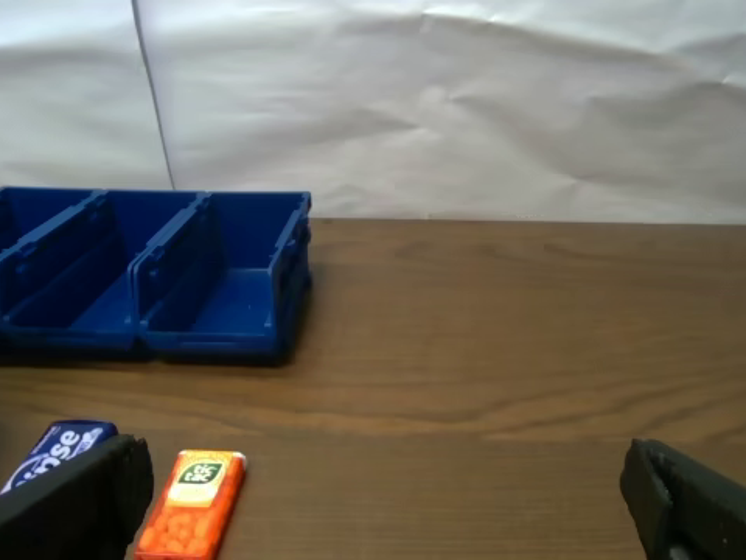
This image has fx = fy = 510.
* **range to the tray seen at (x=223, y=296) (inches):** 18.2
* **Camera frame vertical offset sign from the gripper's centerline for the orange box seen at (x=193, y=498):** down
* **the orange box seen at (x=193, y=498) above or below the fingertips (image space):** below
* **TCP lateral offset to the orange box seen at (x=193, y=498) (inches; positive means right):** -4.2
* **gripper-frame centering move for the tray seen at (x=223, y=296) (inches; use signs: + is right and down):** [-6.3, 6.1]
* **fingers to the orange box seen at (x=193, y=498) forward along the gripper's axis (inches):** 4.1
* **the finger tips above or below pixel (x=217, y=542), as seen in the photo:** above
